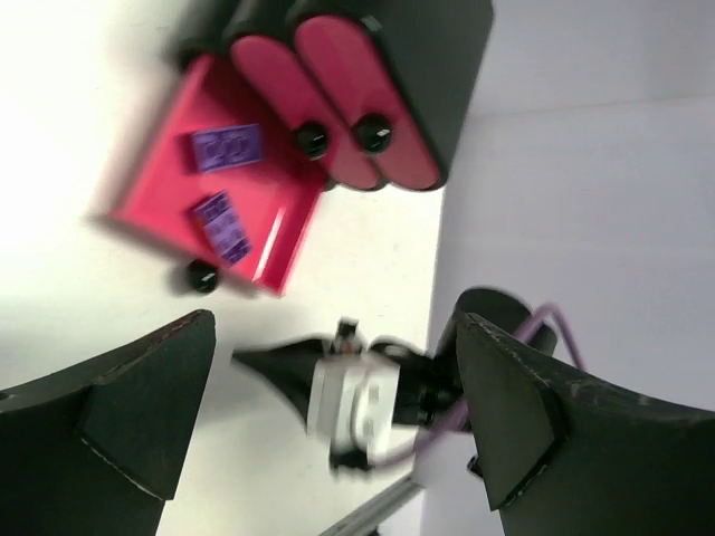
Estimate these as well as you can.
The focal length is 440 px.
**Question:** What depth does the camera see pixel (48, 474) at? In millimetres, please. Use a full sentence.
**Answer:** Pixel (48, 474) is at a depth of 69 mm.

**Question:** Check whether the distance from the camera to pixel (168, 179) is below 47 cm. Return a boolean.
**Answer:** true

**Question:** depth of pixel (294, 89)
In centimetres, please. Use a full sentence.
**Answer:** The distance from the camera to pixel (294, 89) is 32.4 cm.

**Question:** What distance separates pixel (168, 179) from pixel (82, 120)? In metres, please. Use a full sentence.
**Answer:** Measured point to point, pixel (168, 179) and pixel (82, 120) are 0.071 m apart.

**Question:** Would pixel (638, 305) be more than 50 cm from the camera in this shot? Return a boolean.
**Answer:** true

